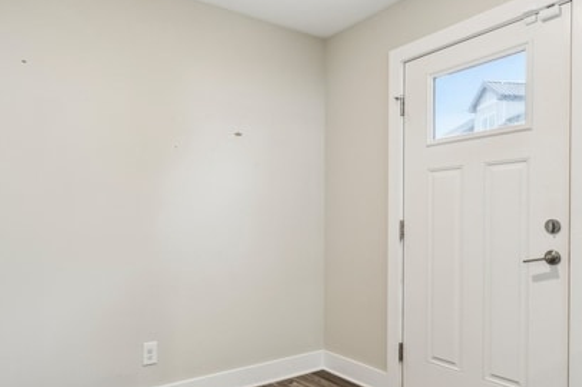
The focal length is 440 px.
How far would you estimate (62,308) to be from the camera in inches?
87.2

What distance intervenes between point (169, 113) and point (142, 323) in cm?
123

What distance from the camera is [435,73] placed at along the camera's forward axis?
2.56 meters

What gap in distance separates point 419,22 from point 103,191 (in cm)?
203

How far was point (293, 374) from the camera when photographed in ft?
9.90

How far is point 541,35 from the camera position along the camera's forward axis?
2.08 meters

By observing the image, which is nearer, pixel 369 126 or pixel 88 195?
pixel 88 195

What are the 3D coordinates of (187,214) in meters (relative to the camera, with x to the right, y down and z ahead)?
(-0.63, 0.13, 2.67)

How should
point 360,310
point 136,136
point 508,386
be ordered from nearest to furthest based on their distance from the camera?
point 508,386, point 136,136, point 360,310

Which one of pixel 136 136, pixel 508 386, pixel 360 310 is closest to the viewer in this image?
pixel 508 386

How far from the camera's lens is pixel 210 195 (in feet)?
9.08

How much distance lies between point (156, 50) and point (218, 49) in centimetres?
42

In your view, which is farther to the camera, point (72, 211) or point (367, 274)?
point (367, 274)

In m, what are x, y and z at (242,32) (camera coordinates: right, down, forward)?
(-0.32, -1.05, 2.98)

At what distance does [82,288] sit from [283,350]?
1418mm

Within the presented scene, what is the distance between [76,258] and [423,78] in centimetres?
217

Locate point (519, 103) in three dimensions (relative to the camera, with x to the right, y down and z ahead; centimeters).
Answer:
(110, -42, 217)

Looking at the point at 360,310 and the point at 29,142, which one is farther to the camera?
the point at 360,310

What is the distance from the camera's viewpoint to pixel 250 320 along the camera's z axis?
2.89 metres

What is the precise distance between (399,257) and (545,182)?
0.93m

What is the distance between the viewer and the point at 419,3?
2.66 metres

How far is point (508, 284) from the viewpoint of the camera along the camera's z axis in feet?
7.05

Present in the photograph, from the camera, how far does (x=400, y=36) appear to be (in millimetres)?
2768
